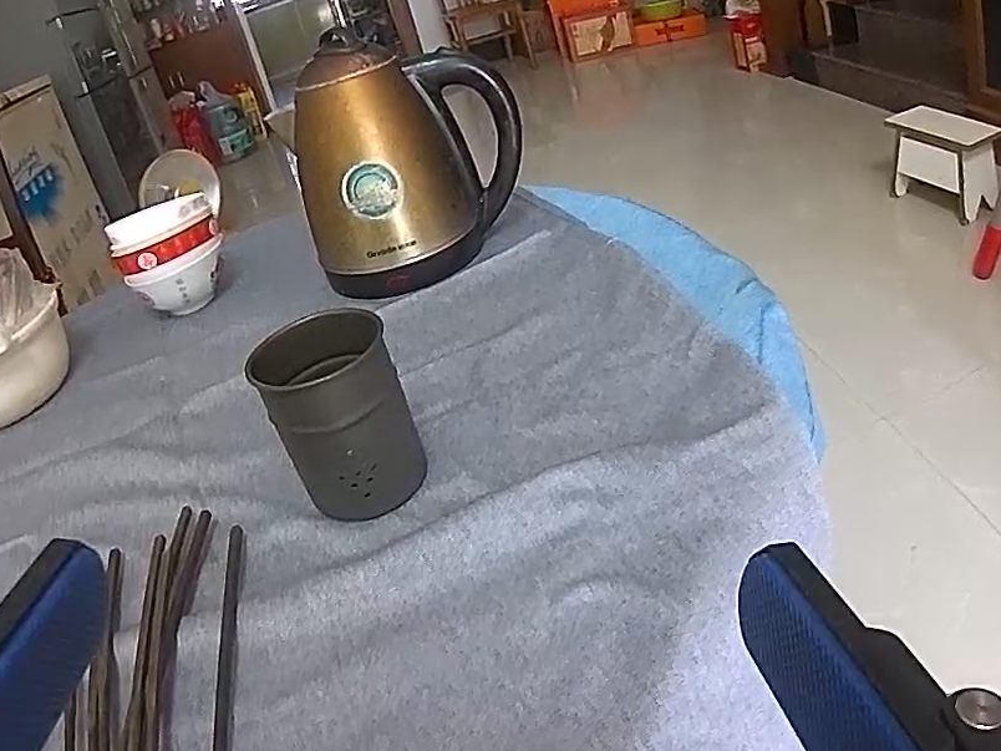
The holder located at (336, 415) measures 2.8 inches across.
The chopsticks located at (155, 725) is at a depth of 12.6 inches.
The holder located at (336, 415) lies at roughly 15.5 inches from the camera.
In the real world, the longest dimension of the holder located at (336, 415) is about 4.9 inches.
